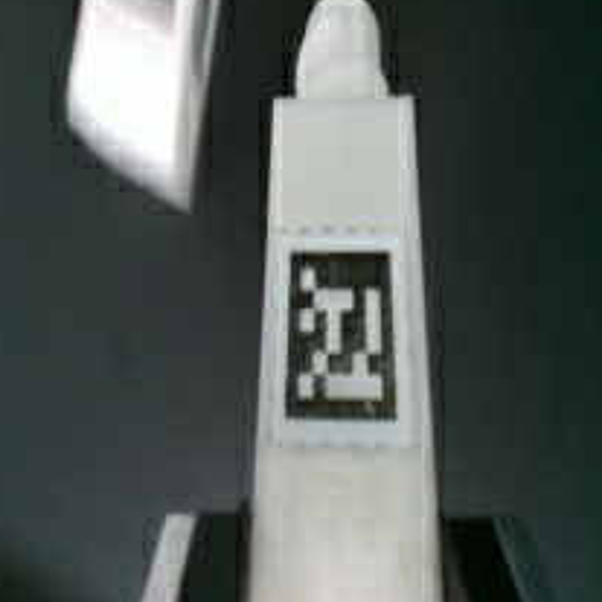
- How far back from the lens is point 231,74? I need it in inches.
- approx. 6.6 in
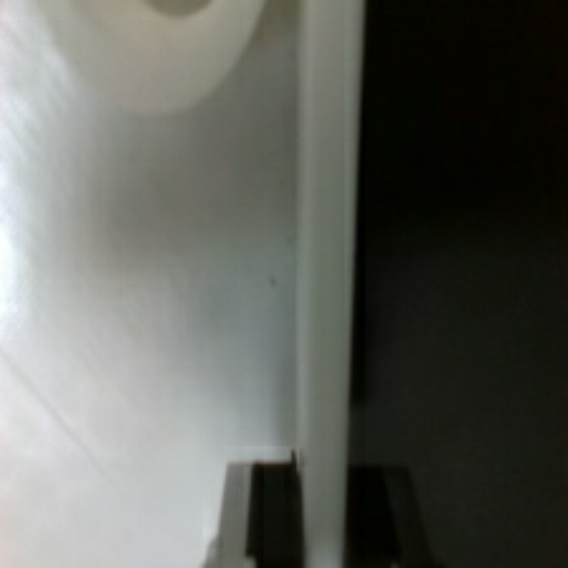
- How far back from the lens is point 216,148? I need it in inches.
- approx. 3.2 in
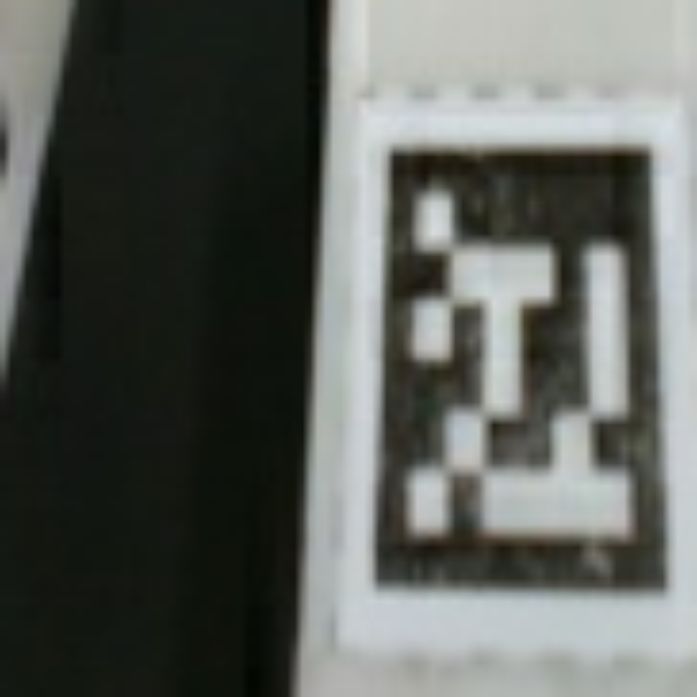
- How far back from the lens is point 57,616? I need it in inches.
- approx. 4.6 in
